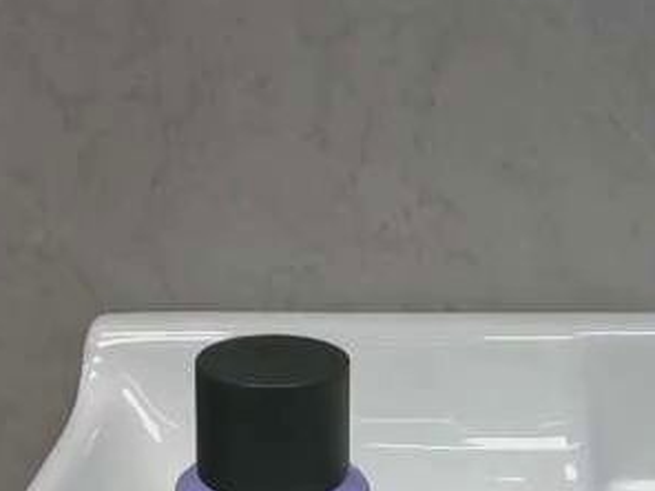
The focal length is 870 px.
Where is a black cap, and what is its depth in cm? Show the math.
Pixel: (271, 394)
Opposite edges: (198, 419), (348, 419)
Size in pixels = 348 - 198 = 150 px
True size ~ 3.2 cm
Distance = focal length * true size / size in pixels = 870 * 3.2 / 150 = 18.6 cm
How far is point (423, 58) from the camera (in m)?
0.35
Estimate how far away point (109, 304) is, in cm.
40.4
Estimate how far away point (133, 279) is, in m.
0.40
